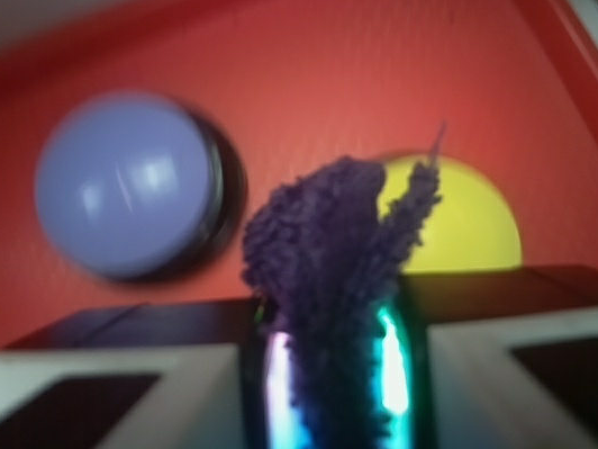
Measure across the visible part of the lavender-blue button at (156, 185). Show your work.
Physical span ≈ 7.7 cm
Edge pixels: (35, 198), (223, 179)
Span in the image = √((223 − 35)² + (198 − 179)²) = 189 px
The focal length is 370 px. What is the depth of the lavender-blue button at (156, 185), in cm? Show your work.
Depth = focal length × physical span / span in the image = 370 × 7.7 / 189 = 15.1 cm
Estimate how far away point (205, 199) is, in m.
0.15
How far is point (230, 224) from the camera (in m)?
0.16
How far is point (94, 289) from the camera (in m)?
0.16
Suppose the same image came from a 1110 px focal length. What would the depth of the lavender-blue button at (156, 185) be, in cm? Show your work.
Depth = focal length × physical span / span in the image = 1110 × 7.7 / 189 = 45.2 cm
